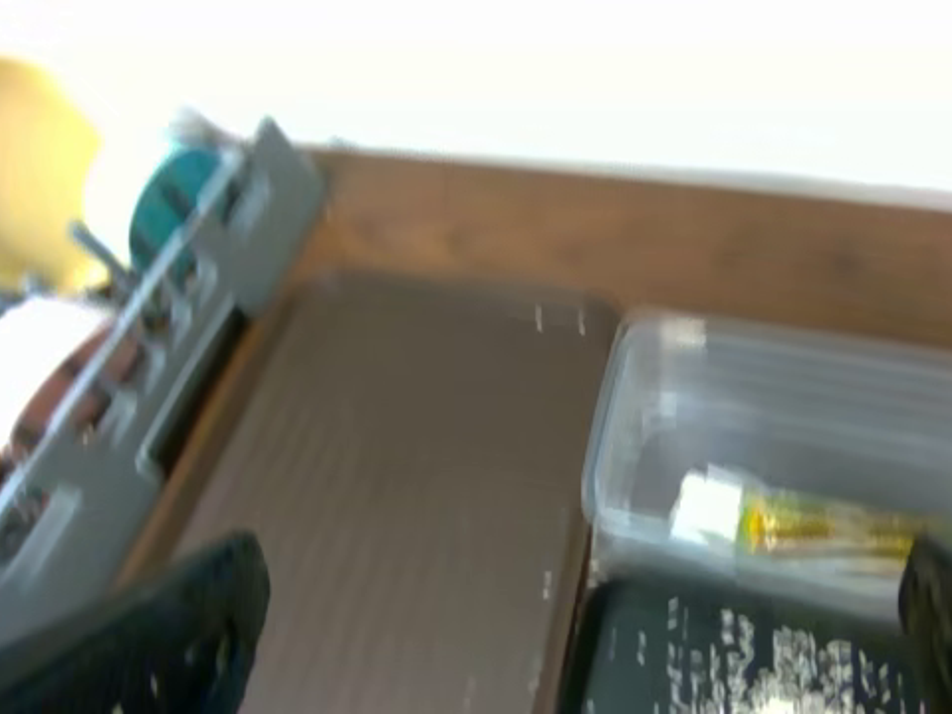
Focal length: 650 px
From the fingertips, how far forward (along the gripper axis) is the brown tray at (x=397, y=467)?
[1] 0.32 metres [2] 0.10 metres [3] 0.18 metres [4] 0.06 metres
[1] 0.32 metres
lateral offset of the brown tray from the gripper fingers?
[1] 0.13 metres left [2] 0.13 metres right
[1] 0.13 metres left
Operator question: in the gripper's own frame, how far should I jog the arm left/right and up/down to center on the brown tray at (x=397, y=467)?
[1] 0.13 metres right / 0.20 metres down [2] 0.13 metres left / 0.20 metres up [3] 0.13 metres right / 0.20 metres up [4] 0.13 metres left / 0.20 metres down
[4] 0.13 metres left / 0.20 metres down
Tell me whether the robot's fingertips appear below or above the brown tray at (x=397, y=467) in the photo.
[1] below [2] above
[1] below
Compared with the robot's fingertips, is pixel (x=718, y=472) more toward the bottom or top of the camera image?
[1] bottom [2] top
[2] top
